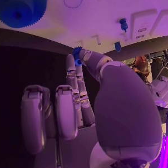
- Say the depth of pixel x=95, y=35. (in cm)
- It's about 16.3 cm away.
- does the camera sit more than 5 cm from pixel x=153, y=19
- Yes.
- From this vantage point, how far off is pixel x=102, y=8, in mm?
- Depth: 90 mm.
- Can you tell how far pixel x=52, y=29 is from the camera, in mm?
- It's 114 mm away.
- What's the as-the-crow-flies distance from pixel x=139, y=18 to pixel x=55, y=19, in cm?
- ~15.0 cm
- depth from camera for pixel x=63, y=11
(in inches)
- The depth is 3.4 in.
